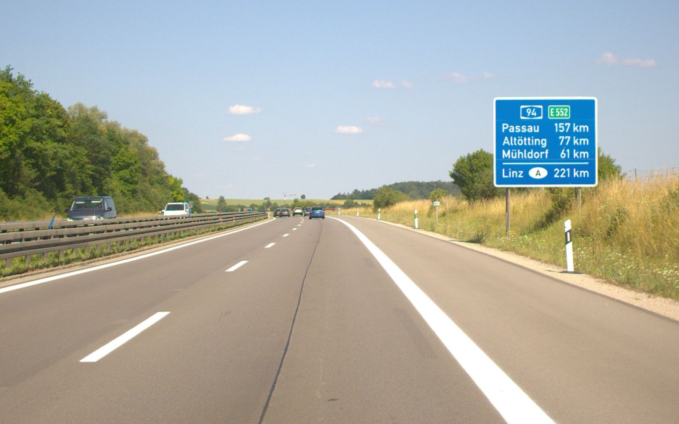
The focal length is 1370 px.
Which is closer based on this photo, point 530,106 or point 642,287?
point 642,287

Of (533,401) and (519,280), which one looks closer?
(533,401)

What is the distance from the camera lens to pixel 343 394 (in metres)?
10.6

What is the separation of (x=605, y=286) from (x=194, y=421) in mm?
14410

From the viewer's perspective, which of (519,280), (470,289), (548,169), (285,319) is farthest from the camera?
(548,169)

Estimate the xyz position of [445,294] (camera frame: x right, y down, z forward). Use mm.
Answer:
(1632, 1263, 21097)

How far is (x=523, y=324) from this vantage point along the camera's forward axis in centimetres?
1623

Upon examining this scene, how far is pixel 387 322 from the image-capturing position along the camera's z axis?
16.8m

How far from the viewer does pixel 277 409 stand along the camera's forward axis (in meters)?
9.88

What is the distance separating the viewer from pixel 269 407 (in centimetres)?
1004

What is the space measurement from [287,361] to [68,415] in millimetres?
3435

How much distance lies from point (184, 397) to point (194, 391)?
0.47m

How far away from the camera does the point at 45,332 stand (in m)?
15.9

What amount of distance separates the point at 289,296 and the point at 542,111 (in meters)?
26.7

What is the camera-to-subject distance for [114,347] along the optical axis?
14199 millimetres

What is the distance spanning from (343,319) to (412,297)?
3.37m

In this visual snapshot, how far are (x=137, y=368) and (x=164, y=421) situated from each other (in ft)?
10.1

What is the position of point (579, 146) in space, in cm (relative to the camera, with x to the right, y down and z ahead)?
(812, -220, 4634)

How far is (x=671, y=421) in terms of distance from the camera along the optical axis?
9.33m

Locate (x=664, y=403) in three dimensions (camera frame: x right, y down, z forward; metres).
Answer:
(2.40, 1.40, 10.10)

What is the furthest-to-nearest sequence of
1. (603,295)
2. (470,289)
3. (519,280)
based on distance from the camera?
(519,280), (470,289), (603,295)

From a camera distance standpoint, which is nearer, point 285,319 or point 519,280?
point 285,319

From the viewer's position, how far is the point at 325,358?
43.0ft
